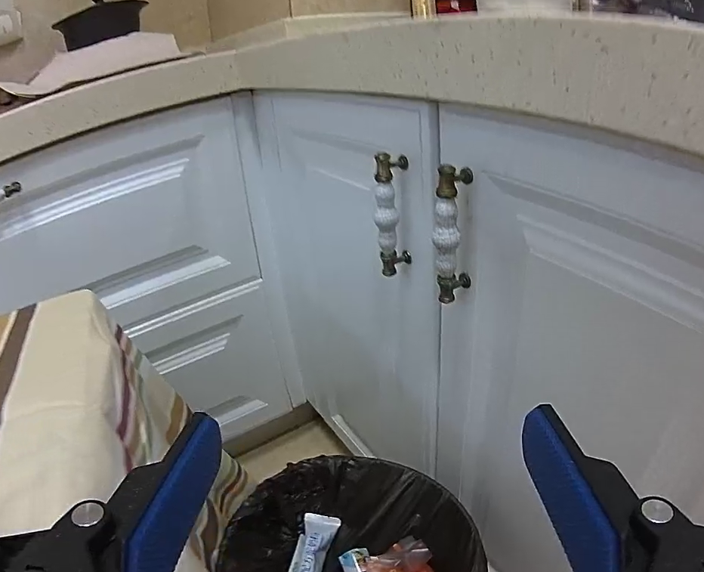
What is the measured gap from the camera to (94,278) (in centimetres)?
62.4

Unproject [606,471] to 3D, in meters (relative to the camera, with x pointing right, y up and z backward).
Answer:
(0.055, -0.040, -0.083)

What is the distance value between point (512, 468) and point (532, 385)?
0.375 ft

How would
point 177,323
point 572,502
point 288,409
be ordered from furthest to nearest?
1. point 288,409
2. point 177,323
3. point 572,502

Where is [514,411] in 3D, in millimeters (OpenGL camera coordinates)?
(147, -113, -390)

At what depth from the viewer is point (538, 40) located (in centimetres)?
21.4

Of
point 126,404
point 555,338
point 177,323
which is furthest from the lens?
point 177,323

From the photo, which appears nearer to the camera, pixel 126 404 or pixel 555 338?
pixel 555 338

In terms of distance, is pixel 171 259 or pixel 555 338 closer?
pixel 555 338

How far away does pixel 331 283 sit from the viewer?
63.4 centimetres

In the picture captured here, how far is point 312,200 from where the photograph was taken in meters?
0.601

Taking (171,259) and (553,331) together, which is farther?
(171,259)

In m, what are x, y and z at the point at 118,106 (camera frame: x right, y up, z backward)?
(-0.316, 0.243, -0.535)

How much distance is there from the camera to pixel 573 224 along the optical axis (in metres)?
0.277

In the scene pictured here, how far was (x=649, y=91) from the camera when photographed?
17.2cm

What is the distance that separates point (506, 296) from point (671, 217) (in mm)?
164

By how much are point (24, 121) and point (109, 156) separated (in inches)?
5.51

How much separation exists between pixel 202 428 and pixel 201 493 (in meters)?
0.016

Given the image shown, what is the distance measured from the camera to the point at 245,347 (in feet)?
2.731

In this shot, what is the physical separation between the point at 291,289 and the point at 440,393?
371mm

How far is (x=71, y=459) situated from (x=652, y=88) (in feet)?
1.291

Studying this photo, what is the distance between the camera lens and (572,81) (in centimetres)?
20.8

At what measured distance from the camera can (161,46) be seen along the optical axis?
2.216 feet
